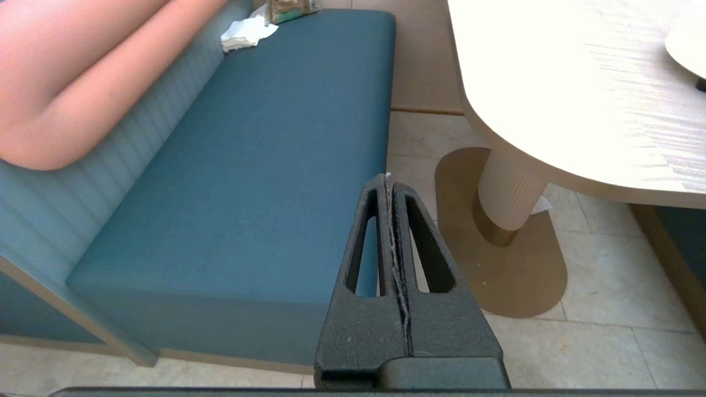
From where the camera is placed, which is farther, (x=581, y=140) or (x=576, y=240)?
(x=576, y=240)

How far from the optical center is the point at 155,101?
0.72 metres

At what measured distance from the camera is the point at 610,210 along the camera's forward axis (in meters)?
1.24

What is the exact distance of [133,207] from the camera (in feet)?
2.03

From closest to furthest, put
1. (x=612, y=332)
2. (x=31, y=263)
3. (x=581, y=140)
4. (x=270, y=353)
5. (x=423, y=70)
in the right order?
(x=581, y=140)
(x=31, y=263)
(x=270, y=353)
(x=612, y=332)
(x=423, y=70)

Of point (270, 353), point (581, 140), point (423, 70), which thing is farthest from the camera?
point (423, 70)

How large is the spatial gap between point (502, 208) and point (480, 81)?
682 mm

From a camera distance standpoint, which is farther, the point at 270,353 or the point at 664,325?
the point at 664,325

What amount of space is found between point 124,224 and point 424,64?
1.23 metres

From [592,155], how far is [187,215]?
0.57 metres

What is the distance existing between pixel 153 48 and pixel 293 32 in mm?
575

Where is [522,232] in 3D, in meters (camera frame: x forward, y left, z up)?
(1.166, -0.559, -0.086)

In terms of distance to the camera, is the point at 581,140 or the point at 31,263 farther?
the point at 31,263

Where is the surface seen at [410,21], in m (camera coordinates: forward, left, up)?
(1.305, -0.217, 0.677)

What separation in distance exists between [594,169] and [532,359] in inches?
30.64

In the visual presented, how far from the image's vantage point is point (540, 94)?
15.94 inches

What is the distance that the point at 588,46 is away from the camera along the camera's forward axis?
1.621 feet

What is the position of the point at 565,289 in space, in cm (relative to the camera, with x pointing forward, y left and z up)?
(105.1, -63.2, -24.4)

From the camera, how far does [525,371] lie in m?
0.91

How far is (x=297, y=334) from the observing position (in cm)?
60.5

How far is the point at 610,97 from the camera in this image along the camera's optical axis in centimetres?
40.8

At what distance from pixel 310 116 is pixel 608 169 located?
0.59 meters

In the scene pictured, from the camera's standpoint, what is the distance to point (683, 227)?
1.02m
